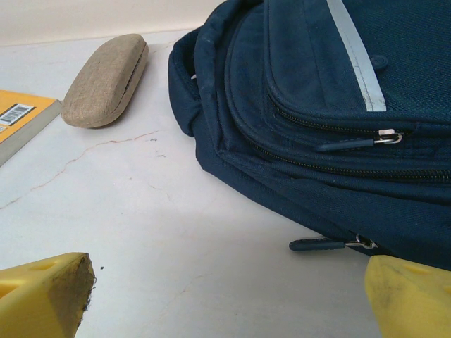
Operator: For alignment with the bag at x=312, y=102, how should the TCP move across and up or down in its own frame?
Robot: 47 millimeters to the right, 37 millimeters up.
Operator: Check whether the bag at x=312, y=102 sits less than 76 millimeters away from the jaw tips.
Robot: No.
